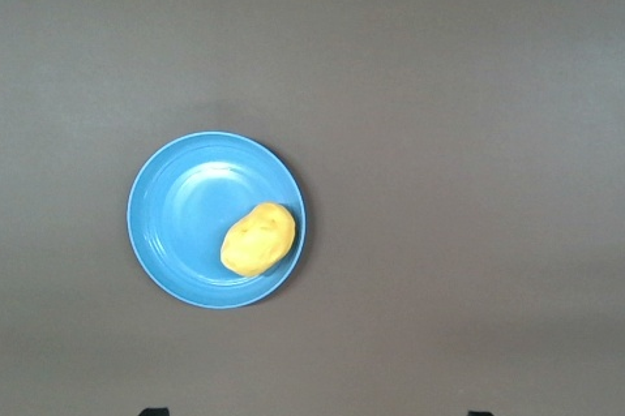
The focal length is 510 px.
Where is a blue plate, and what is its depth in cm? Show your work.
Location: (204, 179)
Edge pixels: (128, 220), (305, 220)
Size in the image = 305 - 128 = 177 px
Actual size ~ 20.1 cm
Depth = focal length * actual size / size in the image = 510 * 20.1 / 177 = 57.9 cm
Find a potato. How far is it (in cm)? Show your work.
Location: (259, 240)
Edge pixels: (225, 267), (290, 215)
Size in the image = sqrt((290 - 225)**2 + (267 - 215)**2) = 83 px
Actual size ~ 8.8 cm
Depth = focal length * actual size / size in the image = 510 * 8.8 / 83 = 54.1 cm
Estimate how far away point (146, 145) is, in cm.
57.6
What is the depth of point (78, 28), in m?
0.558
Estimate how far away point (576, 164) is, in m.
0.573
